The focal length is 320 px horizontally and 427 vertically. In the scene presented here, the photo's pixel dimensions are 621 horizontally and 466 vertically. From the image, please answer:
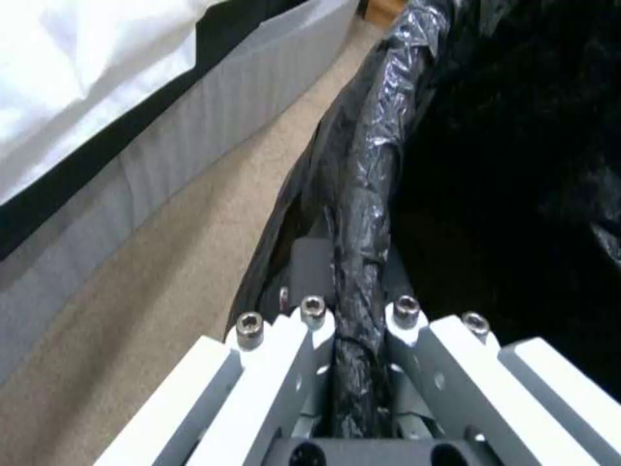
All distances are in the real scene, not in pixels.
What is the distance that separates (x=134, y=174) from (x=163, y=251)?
4.50 inches

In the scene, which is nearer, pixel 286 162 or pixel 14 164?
pixel 14 164

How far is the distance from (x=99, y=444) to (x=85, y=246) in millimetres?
208

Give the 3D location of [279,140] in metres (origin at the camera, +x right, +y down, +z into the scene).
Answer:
(-0.077, -0.168, 0.771)

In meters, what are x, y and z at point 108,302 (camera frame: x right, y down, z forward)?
(-0.318, 0.083, 0.491)

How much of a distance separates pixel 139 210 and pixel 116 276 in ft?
0.292

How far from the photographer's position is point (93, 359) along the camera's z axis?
0.449m

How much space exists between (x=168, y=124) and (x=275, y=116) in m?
0.342

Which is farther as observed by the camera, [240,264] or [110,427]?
[240,264]

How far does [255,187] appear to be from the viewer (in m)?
0.678

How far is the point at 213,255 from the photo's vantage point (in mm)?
575

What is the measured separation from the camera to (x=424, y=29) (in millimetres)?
128

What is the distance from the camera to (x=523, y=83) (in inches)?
7.32

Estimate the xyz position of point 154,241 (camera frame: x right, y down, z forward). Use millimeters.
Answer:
(-277, 12, 559)

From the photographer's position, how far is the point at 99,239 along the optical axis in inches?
18.99

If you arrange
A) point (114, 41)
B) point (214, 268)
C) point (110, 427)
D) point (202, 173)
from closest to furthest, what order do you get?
1. point (114, 41)
2. point (110, 427)
3. point (214, 268)
4. point (202, 173)

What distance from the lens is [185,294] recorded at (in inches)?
20.72

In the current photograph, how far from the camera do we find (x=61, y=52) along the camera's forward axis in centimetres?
21.8

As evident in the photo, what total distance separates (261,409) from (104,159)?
0.390 metres

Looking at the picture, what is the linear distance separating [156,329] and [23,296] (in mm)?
164

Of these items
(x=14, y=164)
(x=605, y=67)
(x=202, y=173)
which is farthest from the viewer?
(x=202, y=173)

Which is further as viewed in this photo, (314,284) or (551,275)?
(551,275)

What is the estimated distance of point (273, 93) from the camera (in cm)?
74.0
